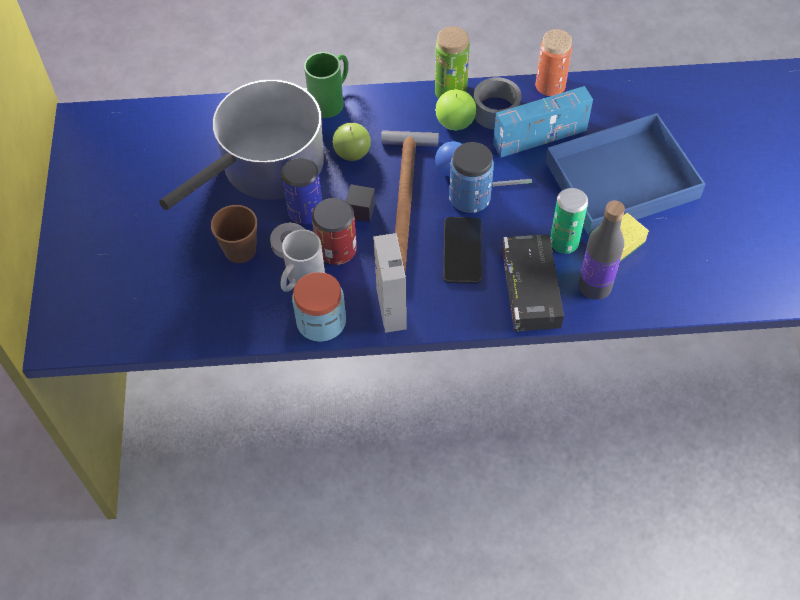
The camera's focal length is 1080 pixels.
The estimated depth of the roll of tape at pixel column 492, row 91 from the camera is 7.1 ft.
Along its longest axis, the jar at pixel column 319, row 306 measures 0.4 ft.
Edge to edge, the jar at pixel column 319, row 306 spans 0.3 ft.
